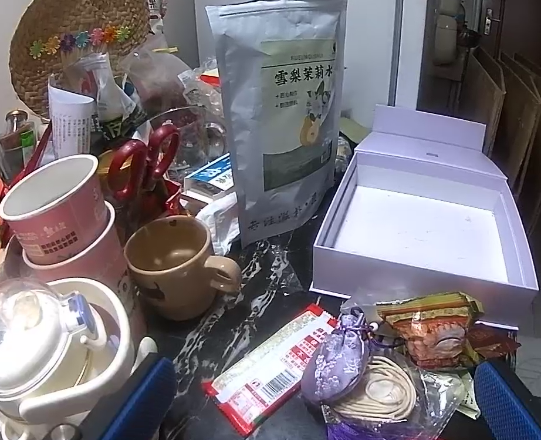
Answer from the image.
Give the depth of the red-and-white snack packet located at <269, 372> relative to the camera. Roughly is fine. 283 millimeters.
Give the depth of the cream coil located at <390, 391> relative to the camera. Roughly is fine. 239 millimeters.
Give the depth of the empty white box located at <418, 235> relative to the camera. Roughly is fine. 416 millimeters.
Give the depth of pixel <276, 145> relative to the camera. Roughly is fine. 380 millimeters.
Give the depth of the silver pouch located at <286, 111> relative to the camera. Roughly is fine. 371 millimeters.
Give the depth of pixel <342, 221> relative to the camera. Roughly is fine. 449 millimeters.
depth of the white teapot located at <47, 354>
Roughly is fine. 151 millimeters.
